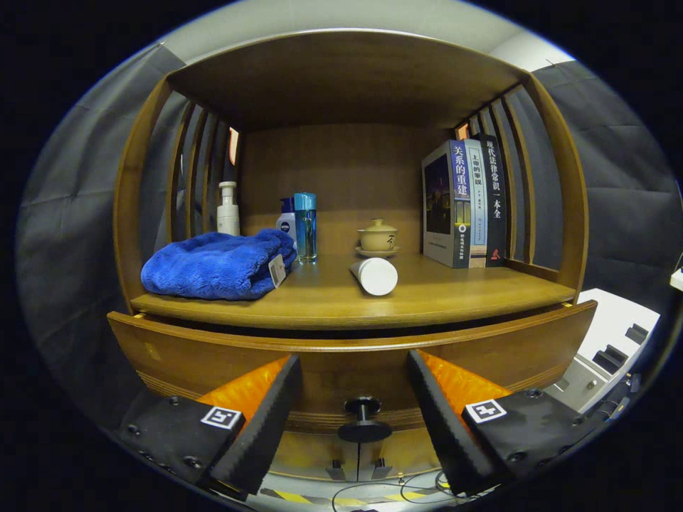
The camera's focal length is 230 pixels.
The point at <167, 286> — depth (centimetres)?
The camera is 20.0 centimetres from the point at <167, 286>.

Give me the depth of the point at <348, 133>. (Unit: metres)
About 0.494 metres from the camera.

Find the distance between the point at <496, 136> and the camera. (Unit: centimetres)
It's 30.5 centimetres away.

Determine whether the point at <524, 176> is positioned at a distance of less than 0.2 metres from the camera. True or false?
false

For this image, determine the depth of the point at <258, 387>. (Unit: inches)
3.7 inches or so.

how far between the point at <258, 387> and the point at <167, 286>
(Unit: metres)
Estimated: 0.185 metres.

